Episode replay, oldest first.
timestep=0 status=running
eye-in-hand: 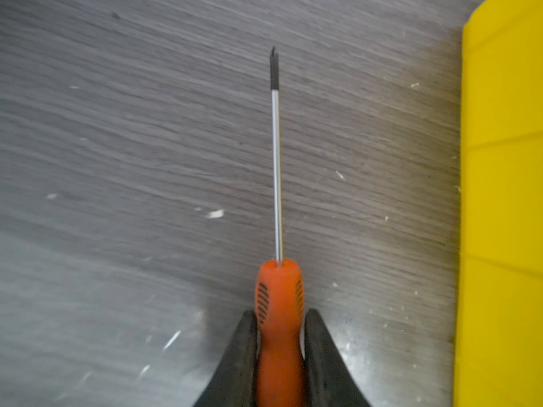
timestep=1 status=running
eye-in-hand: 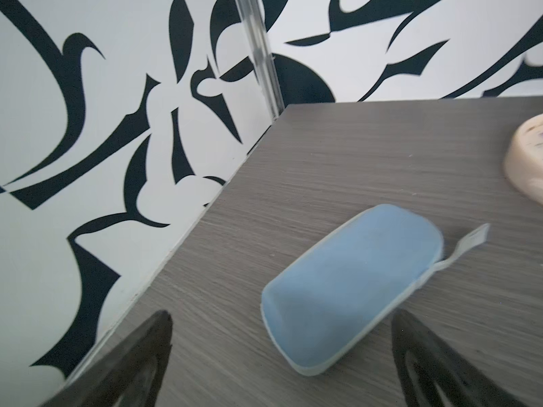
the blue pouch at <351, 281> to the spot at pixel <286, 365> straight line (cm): 8.9
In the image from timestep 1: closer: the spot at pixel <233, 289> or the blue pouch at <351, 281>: blue pouch at <351, 281>
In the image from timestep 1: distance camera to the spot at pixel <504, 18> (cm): 33.8
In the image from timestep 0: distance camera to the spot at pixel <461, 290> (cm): 11.2
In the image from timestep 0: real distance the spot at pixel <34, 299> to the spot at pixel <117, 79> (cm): 9.7
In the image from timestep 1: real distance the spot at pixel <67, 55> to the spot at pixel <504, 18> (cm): 60.2
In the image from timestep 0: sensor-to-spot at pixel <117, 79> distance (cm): 10.1
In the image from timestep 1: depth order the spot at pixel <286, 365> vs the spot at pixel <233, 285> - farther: spot at pixel <233, 285>
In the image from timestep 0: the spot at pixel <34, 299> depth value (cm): 10.1
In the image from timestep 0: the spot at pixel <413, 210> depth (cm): 11.1
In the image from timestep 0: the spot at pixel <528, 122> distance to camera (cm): 8.2
